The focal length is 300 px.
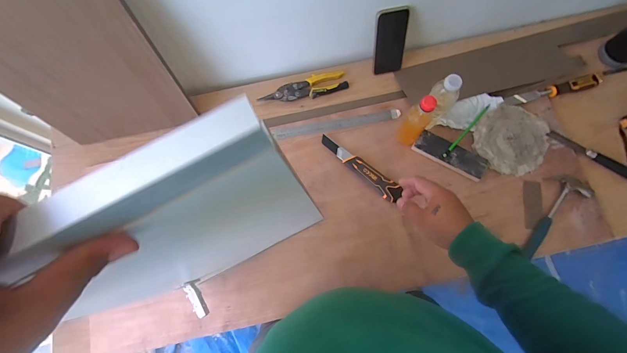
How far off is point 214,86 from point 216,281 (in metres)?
0.517

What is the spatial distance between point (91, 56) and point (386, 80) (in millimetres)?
674

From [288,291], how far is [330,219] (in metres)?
0.194

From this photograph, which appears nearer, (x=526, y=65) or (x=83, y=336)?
(x=83, y=336)

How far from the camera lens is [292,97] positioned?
797 millimetres

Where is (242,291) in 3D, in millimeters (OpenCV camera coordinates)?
(-164, 267, 688)

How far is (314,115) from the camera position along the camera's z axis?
800mm

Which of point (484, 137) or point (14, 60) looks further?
point (484, 137)

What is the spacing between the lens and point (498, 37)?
0.865 m

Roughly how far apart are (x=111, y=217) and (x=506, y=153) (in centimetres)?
82.9

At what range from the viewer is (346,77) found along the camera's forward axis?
32.23 inches

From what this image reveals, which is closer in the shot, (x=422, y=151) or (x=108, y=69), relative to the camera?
(x=108, y=69)

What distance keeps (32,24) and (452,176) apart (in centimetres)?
88.9

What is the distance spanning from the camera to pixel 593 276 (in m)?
1.252

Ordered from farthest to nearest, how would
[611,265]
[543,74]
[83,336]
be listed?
[611,265], [543,74], [83,336]

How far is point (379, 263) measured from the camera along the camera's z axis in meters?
0.708

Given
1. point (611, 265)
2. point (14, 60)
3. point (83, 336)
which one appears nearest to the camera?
point (14, 60)

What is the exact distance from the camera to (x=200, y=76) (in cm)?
79.8

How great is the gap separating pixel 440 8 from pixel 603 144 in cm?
85.3

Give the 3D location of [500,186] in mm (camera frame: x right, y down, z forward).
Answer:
(453, 23, 717)

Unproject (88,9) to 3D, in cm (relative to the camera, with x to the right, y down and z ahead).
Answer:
(-36.9, -27.5, 48.5)

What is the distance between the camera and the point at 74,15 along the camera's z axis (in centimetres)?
49.1

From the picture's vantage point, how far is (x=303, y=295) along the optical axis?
0.686m
